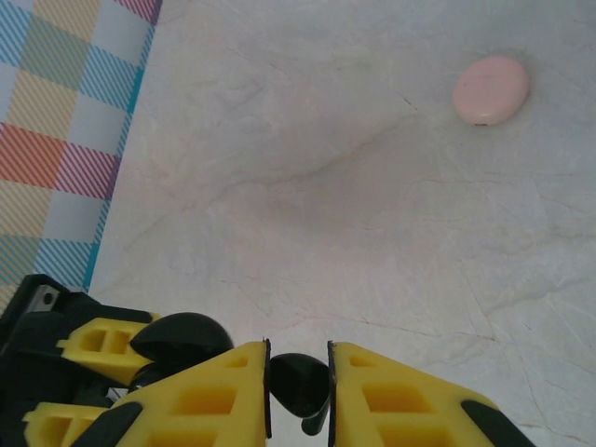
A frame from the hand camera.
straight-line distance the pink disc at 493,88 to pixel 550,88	3.8 cm
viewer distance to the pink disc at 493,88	25.6 cm
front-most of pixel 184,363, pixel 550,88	Pixel 184,363
